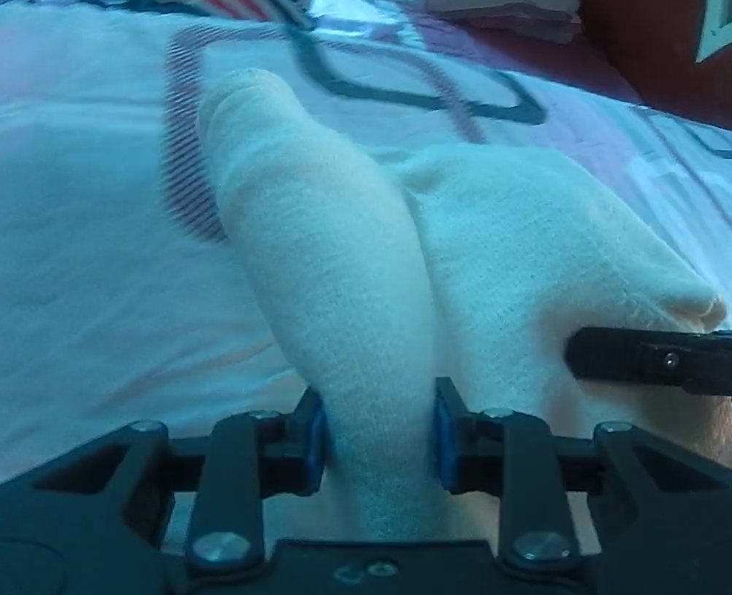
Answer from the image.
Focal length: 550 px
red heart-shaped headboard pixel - red heart-shaped headboard not found
the cream knitted garment located at (323, 233) observed depth - 15 centimetres
patterned bedspread position in the image - (31, 219)
